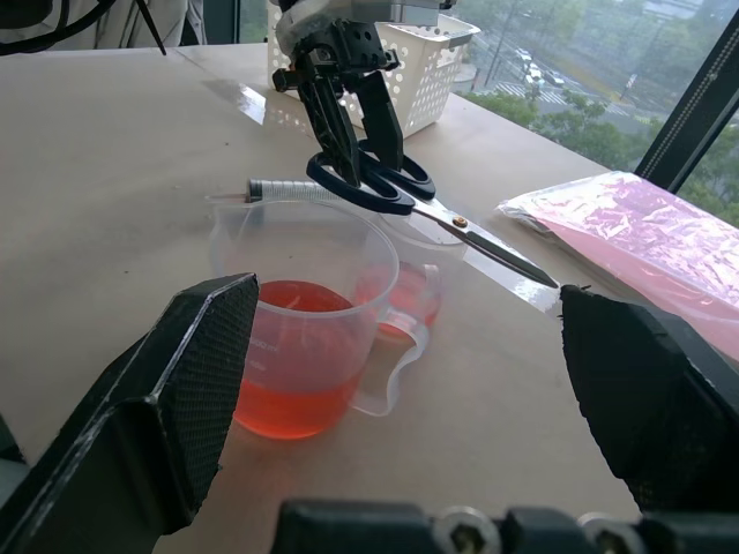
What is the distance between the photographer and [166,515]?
0.068m

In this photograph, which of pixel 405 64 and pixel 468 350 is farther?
pixel 405 64

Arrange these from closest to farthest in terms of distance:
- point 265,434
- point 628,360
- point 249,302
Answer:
1. point 628,360
2. point 249,302
3. point 265,434

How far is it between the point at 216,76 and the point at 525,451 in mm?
619

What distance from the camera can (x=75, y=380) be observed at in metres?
0.248

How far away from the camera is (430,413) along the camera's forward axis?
0.883 feet

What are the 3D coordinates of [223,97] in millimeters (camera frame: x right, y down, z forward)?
(-182, -230, 589)

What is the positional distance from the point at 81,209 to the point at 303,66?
217 millimetres

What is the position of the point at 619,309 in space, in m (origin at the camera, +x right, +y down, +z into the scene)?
(0.045, 0.006, 0.080)

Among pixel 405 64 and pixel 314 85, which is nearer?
pixel 314 85

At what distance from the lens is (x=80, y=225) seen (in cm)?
34.4

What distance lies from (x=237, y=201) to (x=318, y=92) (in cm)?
15.7

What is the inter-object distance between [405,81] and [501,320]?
326mm

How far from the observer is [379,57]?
30.0 centimetres

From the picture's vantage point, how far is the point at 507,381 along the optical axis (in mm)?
299

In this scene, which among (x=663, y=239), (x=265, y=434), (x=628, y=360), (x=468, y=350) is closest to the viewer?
(x=628, y=360)

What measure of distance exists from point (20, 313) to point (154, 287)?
76mm

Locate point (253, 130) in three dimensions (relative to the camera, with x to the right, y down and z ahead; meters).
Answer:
(-0.127, -0.167, 0.526)

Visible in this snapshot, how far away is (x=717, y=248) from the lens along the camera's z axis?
445mm

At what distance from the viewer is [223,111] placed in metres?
0.556

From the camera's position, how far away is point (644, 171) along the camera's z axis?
33.22 inches
